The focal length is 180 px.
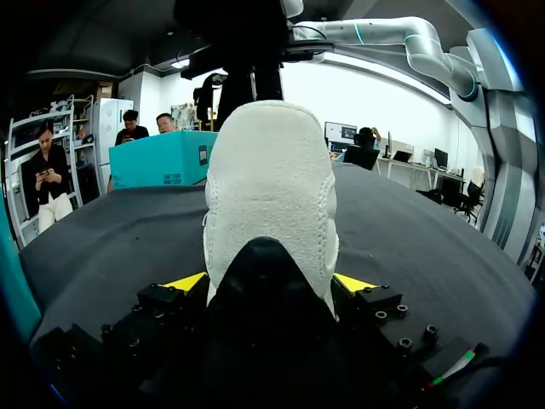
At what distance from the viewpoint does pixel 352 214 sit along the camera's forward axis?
266 millimetres

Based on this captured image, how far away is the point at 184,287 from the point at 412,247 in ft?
0.78

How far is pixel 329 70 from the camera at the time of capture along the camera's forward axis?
8.044 feet

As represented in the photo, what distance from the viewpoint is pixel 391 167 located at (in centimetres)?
270.4

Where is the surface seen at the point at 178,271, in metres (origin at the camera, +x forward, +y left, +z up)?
(0.139, 0.083, -0.056)

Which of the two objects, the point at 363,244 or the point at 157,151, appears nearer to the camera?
the point at 363,244

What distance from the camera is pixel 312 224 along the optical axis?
7.2 cm

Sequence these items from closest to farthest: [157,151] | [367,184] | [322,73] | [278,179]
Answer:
[278,179] < [157,151] < [367,184] < [322,73]

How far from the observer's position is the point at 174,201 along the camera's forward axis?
307mm

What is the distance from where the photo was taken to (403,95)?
2418 mm

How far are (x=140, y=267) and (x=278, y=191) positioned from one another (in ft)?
0.52

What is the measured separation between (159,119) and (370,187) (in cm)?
196.1

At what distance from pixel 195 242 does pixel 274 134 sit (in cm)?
15.8

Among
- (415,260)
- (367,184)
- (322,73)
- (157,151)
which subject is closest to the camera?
(415,260)

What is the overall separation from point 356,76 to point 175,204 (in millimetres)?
3750

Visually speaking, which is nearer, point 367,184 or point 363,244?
point 363,244

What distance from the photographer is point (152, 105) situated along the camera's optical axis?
8.571 feet

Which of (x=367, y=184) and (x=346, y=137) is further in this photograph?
(x=346, y=137)

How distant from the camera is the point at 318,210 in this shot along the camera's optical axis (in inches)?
2.83

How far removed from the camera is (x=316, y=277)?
0.07m

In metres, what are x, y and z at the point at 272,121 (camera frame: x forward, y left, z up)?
(0.073, -0.001, 0.039)

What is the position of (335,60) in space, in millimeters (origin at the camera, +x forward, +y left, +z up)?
(2227, -1157, 2653)

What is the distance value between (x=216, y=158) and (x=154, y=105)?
13.388 feet
